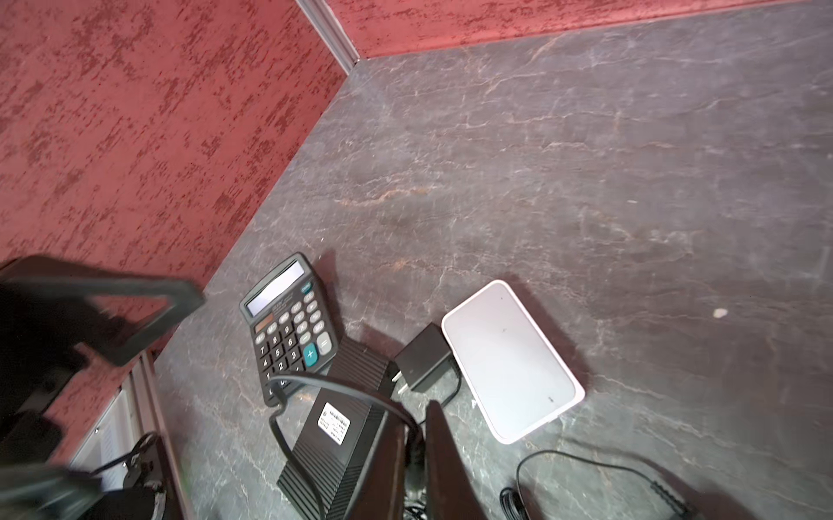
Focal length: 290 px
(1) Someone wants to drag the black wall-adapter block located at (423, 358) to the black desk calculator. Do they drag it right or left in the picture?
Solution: left
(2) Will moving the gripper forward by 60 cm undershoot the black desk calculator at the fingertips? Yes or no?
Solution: no
